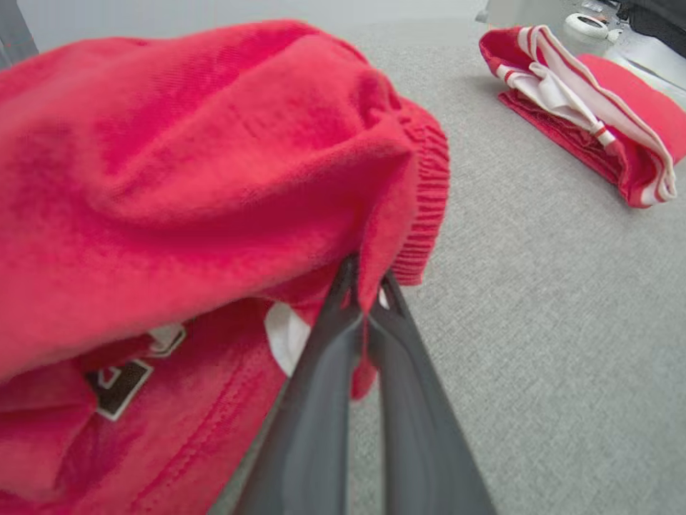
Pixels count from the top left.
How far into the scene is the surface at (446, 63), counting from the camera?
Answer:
The depth of the surface at (446, 63) is 31.5 centimeters.
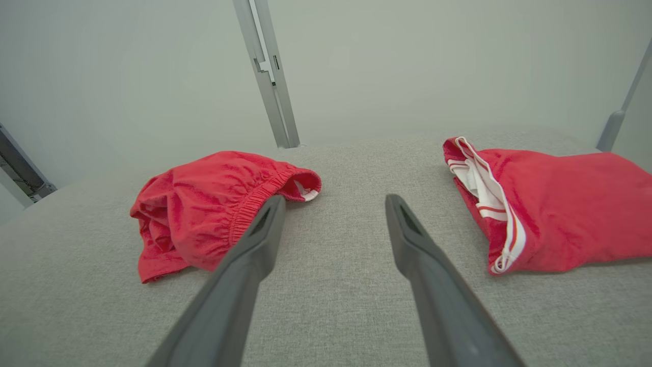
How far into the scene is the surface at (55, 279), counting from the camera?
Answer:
The depth of the surface at (55, 279) is 28.1 centimeters.
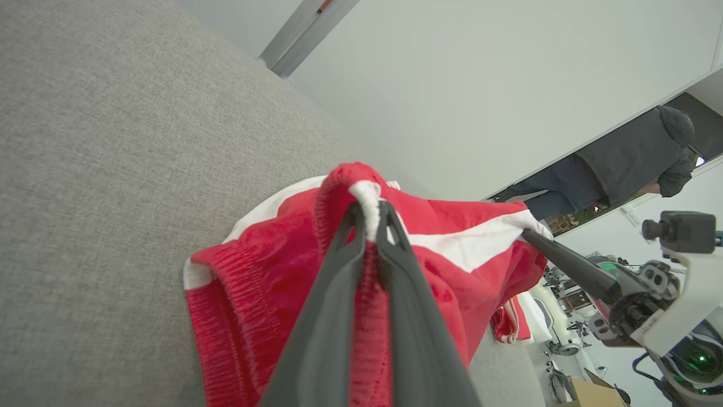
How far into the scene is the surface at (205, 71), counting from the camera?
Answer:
The depth of the surface at (205, 71) is 23.7 centimeters.
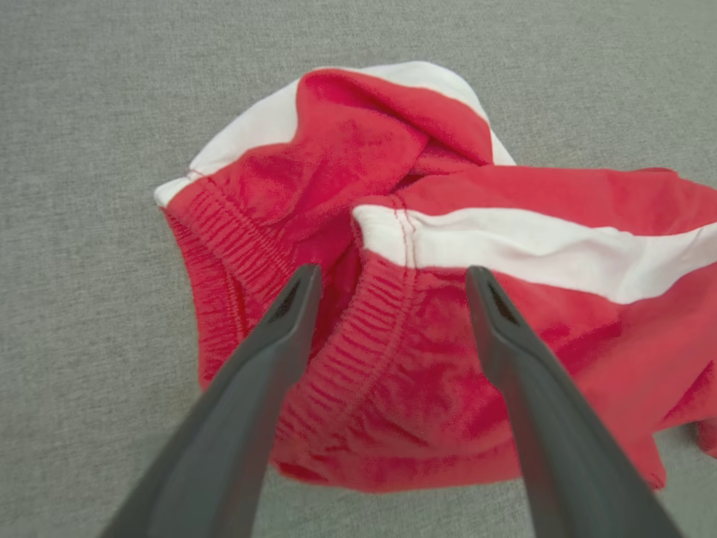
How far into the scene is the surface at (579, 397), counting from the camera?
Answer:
The depth of the surface at (579, 397) is 6.4 centimeters.
